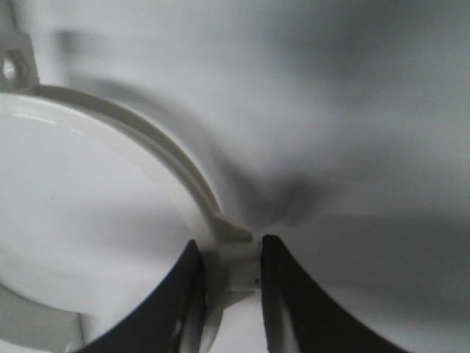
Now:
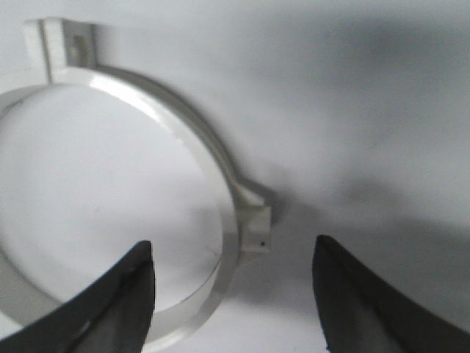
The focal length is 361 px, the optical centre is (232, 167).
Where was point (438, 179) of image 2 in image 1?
[412, 148]
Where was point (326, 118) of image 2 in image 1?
[284, 85]
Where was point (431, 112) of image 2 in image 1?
[402, 72]
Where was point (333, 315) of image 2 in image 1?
on the gripper
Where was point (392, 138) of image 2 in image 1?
[359, 104]
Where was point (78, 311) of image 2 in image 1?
on the gripper
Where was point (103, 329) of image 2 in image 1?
on the gripper
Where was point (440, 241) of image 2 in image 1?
[416, 215]
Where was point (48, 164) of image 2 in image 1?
out of view
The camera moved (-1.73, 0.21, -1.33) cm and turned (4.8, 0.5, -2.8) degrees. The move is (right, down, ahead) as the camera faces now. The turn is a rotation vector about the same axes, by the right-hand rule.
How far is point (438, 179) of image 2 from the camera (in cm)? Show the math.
In image 1: (412, 148)
Lens distortion: small
Corrected for the turn = (412, 148) rotated by (-4.8, -0.5, 2.8) degrees = (408, 187)
Disparity in x = 408 − 438 = -30 px
Pixels from centre = 408 − 232 = 176 px
Depth = (focal length × move right − pixels from centre × move ahead) / disparity = (361 × (-1.73) − 176 × (-1.33)) / (-30) = (-624.53 − (-234.08)) / (-30) = -390.45 / (-30) = 13.0 cm
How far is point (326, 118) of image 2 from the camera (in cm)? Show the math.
In image 1: (284, 85)
Lens distortion: small
Corrected for the turn = (284, 85) rotated by (-4.8, -0.5, 2.8) degrees = (283, 119)
Disparity in x = 283 − 326 = -43 px
Pixels from centre = 283 − 232 = 51 px
Depth = (focal length × move right − pixels from centre × move ahead) / disparity = (361 × (-1.73) − 51 × (-1.33)) / (-43) = (-624.53 − (-67.83)) / (-43) = -556.7 / (-43) = 12.9 cm
